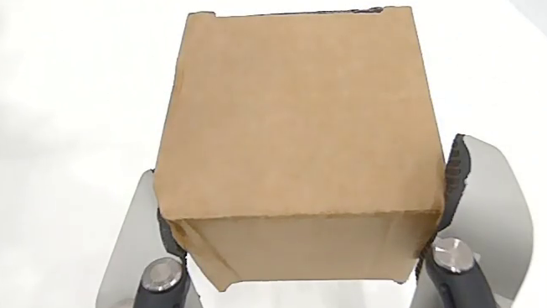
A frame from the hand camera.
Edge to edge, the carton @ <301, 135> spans 0.073 meters.
